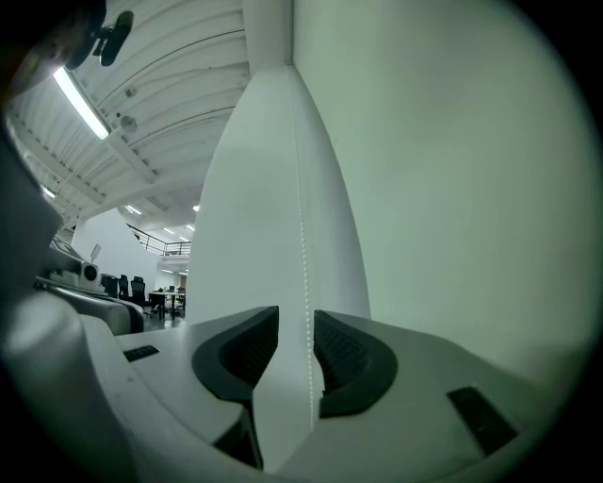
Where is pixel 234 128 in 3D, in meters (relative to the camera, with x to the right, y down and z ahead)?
(-0.147, -0.260, 0.264)

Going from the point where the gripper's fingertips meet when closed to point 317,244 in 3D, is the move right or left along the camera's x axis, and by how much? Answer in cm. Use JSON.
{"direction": "right", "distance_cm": 3.2}

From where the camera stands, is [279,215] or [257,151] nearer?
[279,215]

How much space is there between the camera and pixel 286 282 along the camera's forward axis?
0.16 metres

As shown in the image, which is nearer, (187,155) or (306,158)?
(306,158)

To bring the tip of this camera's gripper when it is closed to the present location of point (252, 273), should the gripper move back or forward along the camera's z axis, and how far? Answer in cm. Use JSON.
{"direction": "forward", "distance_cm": 5.9}

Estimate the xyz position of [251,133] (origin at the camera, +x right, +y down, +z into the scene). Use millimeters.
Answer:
(-99, -230, 256)

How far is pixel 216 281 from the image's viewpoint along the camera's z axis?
16.1 cm

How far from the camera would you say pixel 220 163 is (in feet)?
0.74

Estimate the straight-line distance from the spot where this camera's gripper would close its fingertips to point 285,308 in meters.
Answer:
0.05

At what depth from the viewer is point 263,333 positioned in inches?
3.36

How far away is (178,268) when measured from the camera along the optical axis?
3.64m

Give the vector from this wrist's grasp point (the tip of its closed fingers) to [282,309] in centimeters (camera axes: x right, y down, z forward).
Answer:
(-1.0, 2.6, 4.6)

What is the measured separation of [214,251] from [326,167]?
0.22 metres

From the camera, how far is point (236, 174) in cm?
21.6

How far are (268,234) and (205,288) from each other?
0.11 meters

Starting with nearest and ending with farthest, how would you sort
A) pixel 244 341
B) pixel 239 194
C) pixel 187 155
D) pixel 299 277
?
pixel 244 341, pixel 299 277, pixel 239 194, pixel 187 155

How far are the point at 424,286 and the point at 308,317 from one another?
13.3 centimetres

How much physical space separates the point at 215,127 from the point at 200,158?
51.5 cm

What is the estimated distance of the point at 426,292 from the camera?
115 mm

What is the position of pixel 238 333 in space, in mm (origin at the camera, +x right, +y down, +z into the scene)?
(-31, 49, 64)

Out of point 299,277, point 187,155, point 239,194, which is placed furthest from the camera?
point 187,155

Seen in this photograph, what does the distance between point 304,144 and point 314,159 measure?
4.7 centimetres

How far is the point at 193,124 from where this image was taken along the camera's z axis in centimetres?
103.2

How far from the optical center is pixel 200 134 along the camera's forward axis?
1172 millimetres

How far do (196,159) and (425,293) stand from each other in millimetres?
2260

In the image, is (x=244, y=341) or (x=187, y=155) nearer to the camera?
(x=244, y=341)
